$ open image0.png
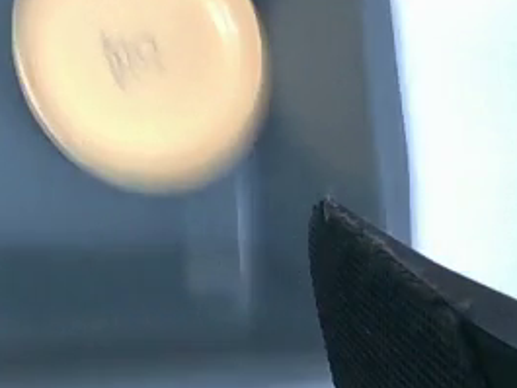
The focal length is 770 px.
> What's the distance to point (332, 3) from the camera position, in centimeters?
52.9cm
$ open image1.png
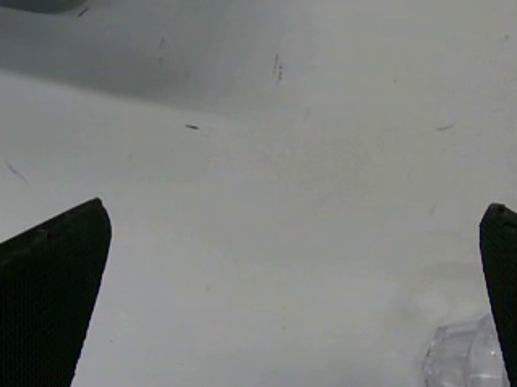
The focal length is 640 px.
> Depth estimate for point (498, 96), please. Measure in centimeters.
43.4cm
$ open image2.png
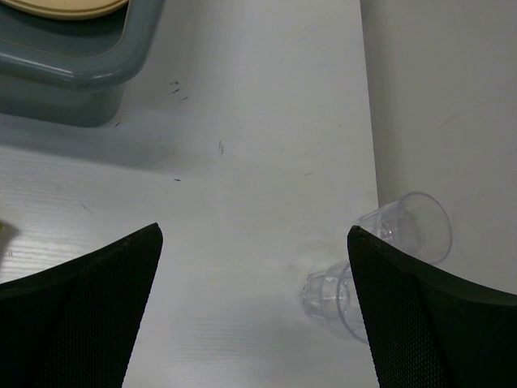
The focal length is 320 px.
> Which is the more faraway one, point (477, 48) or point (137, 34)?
Point (477, 48)
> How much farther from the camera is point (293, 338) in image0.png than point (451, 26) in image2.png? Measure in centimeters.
13.9cm
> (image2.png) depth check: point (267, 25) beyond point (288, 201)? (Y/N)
Y
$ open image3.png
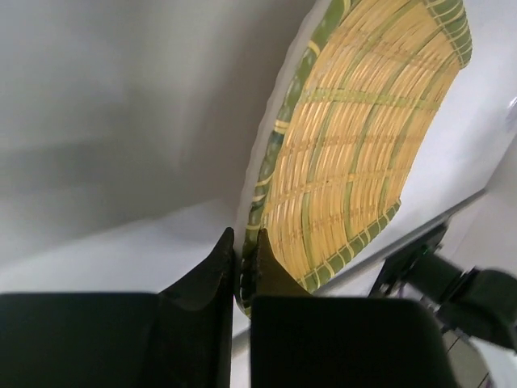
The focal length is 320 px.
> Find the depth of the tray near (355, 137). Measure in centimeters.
19.6cm
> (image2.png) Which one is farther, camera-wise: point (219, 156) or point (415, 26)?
Point (415, 26)
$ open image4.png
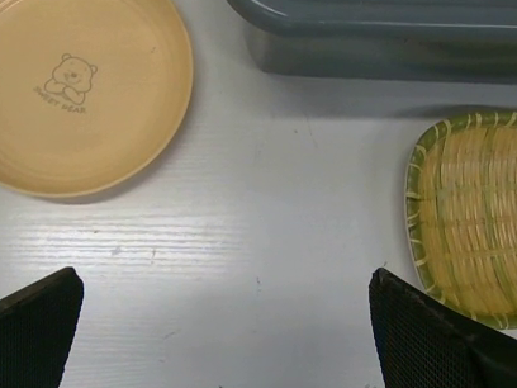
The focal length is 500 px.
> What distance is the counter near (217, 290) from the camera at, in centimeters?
38.0cm
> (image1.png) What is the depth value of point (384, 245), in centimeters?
38.7cm
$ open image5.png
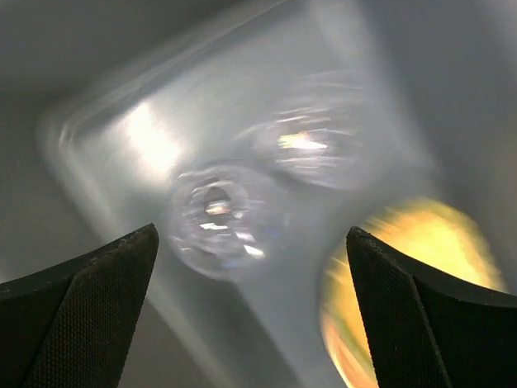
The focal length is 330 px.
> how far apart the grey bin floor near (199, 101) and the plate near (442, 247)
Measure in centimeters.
31.0cm
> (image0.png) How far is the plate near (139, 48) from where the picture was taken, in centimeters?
54.3cm
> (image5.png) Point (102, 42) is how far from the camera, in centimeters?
24.3cm
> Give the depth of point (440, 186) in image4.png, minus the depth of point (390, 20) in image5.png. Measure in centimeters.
11.3cm
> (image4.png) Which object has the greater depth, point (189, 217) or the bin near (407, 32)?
Point (189, 217)
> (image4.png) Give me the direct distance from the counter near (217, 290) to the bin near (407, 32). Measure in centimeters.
22.3cm
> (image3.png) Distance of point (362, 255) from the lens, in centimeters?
35.5cm
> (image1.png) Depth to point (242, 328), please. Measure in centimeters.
35.3cm
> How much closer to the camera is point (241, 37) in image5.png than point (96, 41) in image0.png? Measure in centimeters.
19.0cm
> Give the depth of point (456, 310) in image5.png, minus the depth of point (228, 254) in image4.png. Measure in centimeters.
-32.2cm
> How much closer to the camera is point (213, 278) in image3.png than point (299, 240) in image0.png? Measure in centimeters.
47.3cm
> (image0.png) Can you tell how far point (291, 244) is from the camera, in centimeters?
56.6cm
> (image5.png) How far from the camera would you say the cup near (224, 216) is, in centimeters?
34.0cm
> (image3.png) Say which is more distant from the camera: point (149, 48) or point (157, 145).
Point (157, 145)
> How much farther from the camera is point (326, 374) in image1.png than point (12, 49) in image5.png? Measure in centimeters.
16.1cm
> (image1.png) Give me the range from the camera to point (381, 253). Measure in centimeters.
38.5cm
